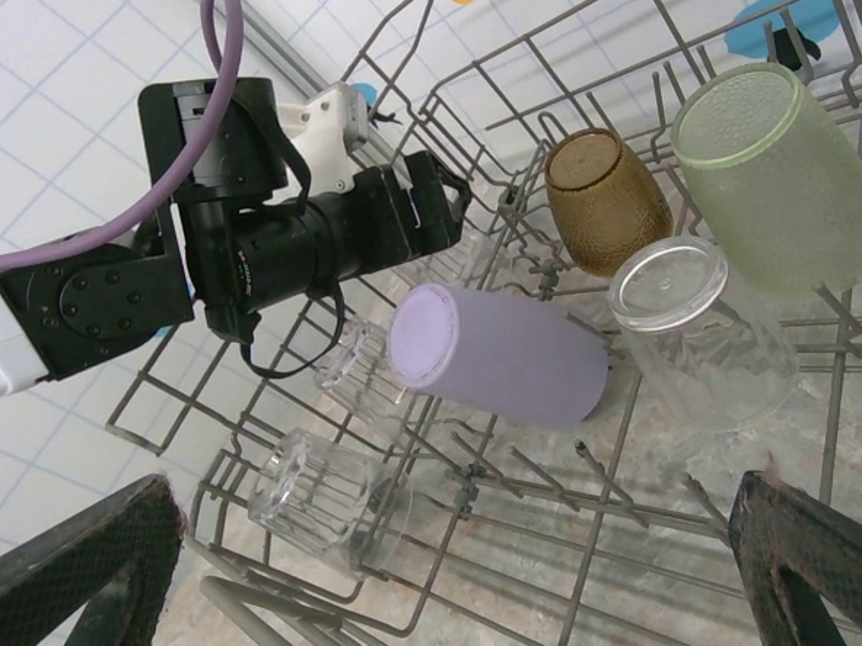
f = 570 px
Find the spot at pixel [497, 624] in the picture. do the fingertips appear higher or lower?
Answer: Higher.
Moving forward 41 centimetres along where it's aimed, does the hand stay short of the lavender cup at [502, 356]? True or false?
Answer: False.
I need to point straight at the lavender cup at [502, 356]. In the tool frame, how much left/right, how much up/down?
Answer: 2.9 centimetres right and 9.7 centimetres down.
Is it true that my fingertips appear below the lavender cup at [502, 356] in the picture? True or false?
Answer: True.
